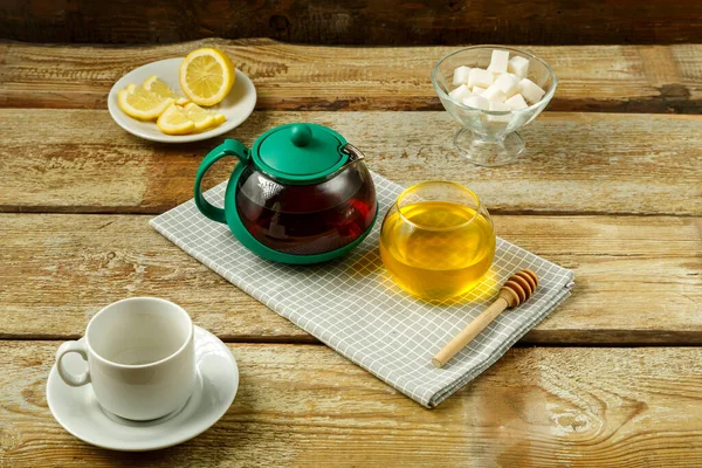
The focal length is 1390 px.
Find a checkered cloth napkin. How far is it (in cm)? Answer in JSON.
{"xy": [376, 301], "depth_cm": 118.4}
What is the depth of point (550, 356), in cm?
114.0
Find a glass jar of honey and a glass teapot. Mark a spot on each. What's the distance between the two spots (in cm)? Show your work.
Glass jar of honey: at (438, 240), depth ~ 117.4 cm
Glass teapot: at (294, 193), depth ~ 117.6 cm
Gap in the image plane ~ 12.8 cm
Depth gap = 117.6 - 117.4 = 0.2 cm
Distance = sqrt(gap in the image plane**2 + depth gap**2) = sqrt(12.8**2 + 0.2**2) = 12.8 cm
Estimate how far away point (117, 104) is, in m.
1.44
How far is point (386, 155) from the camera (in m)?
1.40
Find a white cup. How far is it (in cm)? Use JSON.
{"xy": [137, 358], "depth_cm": 106.2}
